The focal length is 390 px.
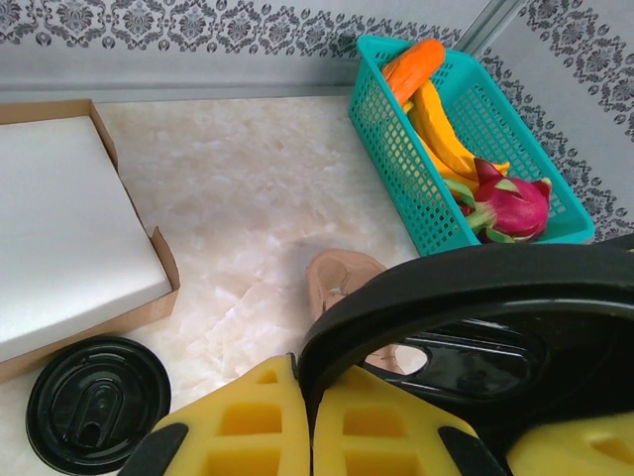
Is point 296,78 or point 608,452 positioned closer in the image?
point 608,452

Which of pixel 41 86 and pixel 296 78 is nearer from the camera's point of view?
pixel 41 86

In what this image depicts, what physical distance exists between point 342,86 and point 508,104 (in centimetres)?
26.7

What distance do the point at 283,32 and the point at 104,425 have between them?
489 mm

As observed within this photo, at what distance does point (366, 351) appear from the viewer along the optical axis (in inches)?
2.69

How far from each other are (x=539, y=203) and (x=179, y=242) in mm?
439

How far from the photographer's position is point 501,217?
19.11 inches

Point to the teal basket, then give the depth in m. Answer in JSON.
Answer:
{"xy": [396, 183], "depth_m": 0.523}

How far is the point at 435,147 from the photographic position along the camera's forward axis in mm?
573

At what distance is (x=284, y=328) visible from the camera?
387mm

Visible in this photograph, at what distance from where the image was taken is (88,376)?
27.8 cm

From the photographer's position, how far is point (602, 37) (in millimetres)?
572

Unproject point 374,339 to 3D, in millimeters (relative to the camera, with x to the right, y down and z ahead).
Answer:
(11, 17, 66)

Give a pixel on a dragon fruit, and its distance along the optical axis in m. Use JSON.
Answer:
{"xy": [514, 204], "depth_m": 0.486}

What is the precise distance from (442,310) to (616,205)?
71.3cm

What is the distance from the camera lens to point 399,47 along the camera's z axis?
55.3cm

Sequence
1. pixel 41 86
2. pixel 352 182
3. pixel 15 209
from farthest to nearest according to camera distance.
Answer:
pixel 352 182
pixel 41 86
pixel 15 209

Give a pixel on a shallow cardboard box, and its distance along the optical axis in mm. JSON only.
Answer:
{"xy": [166, 265], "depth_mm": 323}

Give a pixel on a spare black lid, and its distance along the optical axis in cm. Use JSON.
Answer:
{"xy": [98, 402], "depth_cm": 27.6}

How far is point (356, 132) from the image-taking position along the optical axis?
0.589 metres

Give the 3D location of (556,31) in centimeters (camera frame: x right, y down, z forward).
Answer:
(39.2, -33.5, 61.5)
